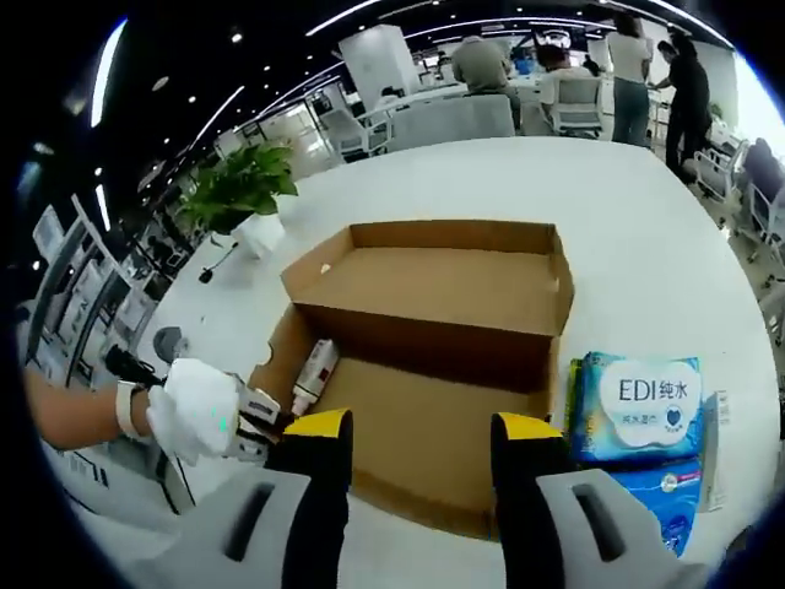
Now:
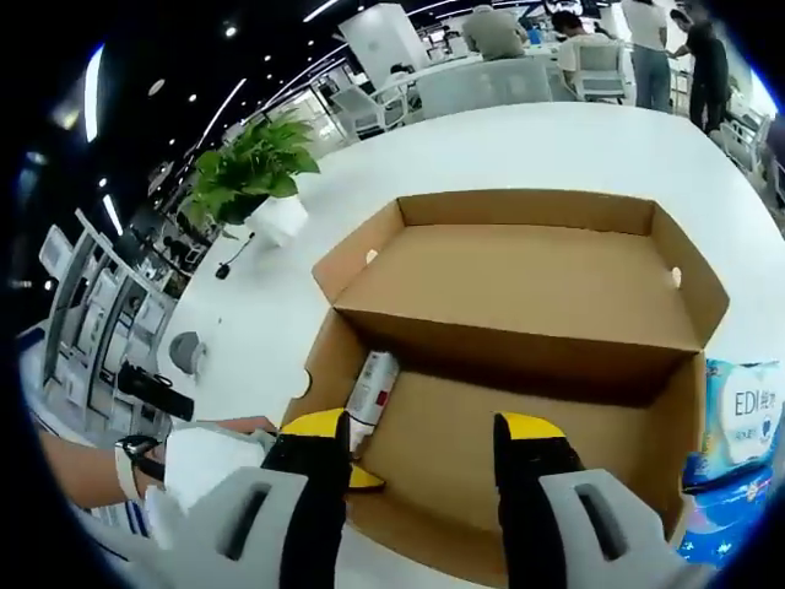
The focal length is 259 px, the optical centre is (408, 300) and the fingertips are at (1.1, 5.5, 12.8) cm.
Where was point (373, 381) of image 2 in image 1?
[318, 361]
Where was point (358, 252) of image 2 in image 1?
[316, 264]
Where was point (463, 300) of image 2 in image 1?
[389, 303]
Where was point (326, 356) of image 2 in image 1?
[285, 338]
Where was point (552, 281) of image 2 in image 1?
[462, 290]
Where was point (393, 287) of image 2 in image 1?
[339, 290]
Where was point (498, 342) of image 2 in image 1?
[413, 335]
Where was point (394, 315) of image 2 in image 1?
[338, 309]
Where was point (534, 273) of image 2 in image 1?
[449, 284]
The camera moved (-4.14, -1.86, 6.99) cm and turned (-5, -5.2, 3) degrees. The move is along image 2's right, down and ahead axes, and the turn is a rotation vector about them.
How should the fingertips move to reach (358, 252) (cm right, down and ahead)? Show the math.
Same point in image 1: (316, 264)
Lens distortion: too large to triangulate
Depth ~ 28.2 cm
Right of the camera ~ -5.5 cm
Down from the camera ~ -5.4 cm
From the fingertips = (right, down, depth) - fingertips = (-5.5, -5.4, 28.2) - (1.1, 5.5, 12.8) = (-6.6, -10.9, 15.4) cm
Between the fingers? no
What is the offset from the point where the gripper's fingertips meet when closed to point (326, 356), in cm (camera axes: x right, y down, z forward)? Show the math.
Same point in image 1: (285, 338)
Lens distortion: too large to triangulate
Depth ~ 24.3 cm
Right of the camera ~ -8.1 cm
Down from the camera ~ 5.5 cm
From the fingertips = (right, down, depth) - fingertips = (-8.1, 5.5, 24.3) - (1.1, 5.5, 12.8) = (-9.2, 0.0, 11.5) cm
Between the fingers? no
